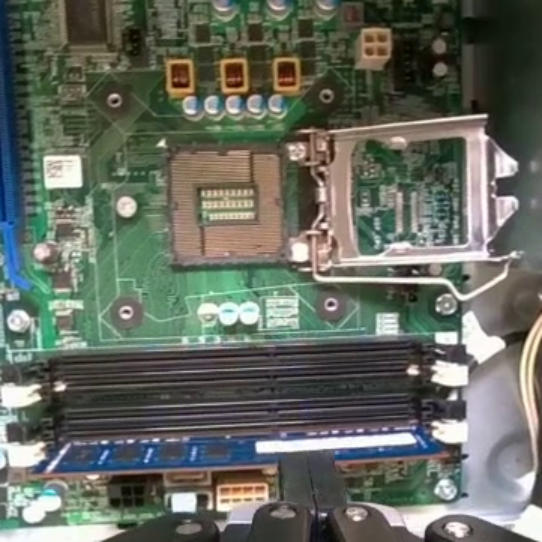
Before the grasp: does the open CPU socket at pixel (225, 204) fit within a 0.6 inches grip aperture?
no
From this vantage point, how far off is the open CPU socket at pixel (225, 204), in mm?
The depth is 214 millimeters.
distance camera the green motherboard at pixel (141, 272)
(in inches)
About 8.5 inches.
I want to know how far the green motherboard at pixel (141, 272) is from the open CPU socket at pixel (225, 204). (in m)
Estimated: 0.039 meters.
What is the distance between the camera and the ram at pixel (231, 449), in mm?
Approximately 204 millimeters.
